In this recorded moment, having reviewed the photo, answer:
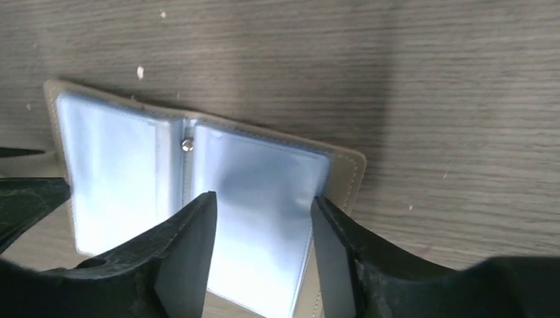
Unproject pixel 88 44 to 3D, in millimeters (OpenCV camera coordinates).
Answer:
(-91, -54, 156)

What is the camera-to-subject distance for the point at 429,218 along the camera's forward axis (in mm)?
143

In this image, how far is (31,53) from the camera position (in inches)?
6.58

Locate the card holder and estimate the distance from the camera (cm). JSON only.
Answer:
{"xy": [115, 173], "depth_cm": 16.6}

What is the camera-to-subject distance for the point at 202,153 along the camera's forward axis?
0.154 metres

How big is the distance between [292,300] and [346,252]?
100 millimetres

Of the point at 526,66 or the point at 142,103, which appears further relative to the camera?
the point at 142,103

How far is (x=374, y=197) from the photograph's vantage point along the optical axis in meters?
0.146

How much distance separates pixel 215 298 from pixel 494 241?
0.148 metres

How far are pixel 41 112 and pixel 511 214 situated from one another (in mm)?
231

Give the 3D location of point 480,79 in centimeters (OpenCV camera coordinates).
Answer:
(6.9, -2.7, 11.9)

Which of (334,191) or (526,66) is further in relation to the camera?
(334,191)

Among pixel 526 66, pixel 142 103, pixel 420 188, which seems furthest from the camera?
pixel 142 103

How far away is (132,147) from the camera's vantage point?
0.515ft

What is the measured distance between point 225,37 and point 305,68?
35mm

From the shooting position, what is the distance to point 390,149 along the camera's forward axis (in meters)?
0.136

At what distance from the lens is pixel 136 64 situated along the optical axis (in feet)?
0.501

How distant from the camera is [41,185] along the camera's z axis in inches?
6.23
